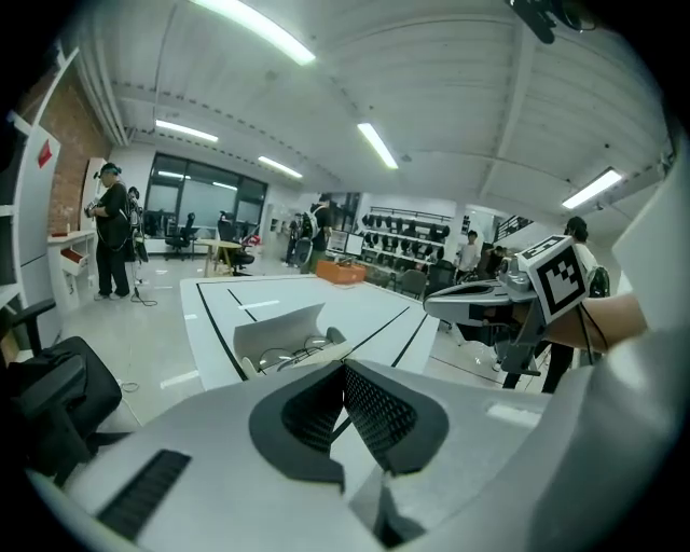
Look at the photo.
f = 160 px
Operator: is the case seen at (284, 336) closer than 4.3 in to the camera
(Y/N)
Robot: N
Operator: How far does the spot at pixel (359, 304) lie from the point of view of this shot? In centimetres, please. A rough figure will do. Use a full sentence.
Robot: The distance from the camera to the spot at pixel (359, 304) is 54 cm.
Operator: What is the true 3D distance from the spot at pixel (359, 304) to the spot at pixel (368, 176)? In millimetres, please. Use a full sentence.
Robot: The spot at pixel (359, 304) and the spot at pixel (368, 176) sit about 4294 mm from each other.
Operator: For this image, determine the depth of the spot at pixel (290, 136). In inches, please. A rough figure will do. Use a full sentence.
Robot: The camera is separated from the spot at pixel (290, 136) by 100 in.
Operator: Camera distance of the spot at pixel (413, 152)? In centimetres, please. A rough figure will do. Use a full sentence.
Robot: The distance between the lens and the spot at pixel (413, 152) is 234 cm.
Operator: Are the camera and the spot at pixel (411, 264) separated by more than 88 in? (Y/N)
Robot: Y
